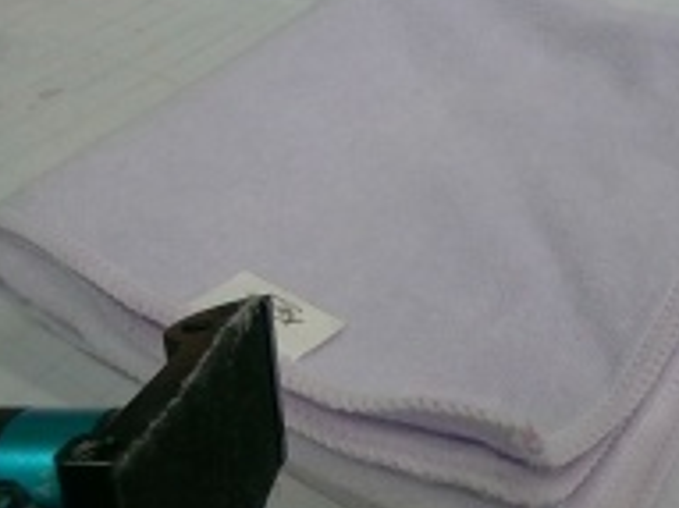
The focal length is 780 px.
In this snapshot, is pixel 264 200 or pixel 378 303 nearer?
pixel 378 303

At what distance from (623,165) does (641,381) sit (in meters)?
0.072

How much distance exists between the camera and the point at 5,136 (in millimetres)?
315

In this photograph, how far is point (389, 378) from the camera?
155 millimetres

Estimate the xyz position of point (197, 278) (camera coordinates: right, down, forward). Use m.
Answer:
(-0.031, 0.006, 0.180)

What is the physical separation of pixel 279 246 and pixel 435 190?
44 millimetres

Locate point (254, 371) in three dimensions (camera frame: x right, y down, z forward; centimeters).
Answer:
(-1.0, 1.4, 9.6)

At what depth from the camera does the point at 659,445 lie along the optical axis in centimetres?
14.9

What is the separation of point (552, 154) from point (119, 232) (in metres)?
0.111

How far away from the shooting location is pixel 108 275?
178mm

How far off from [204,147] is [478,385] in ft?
0.338

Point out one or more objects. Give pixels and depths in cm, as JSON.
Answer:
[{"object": "towel", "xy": [439, 190], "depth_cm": 20.2}]

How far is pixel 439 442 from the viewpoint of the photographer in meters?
0.139

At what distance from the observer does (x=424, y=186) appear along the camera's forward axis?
0.668ft

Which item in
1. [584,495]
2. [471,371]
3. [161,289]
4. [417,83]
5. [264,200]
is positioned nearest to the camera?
[584,495]

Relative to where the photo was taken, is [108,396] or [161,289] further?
[108,396]

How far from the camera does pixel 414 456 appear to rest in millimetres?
140

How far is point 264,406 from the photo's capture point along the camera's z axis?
98mm
